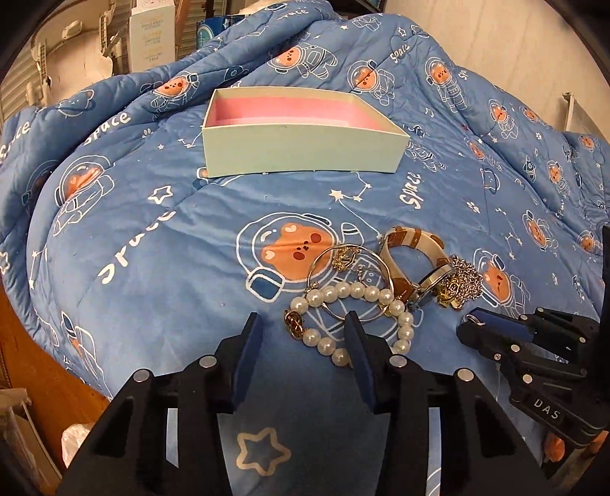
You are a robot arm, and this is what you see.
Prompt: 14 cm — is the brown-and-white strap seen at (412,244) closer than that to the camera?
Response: no

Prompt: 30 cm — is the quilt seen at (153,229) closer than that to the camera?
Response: yes

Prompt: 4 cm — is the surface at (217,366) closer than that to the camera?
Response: no

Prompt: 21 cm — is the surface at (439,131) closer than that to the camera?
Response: no

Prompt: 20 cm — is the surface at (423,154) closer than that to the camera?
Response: no

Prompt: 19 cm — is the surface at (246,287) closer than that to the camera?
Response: yes

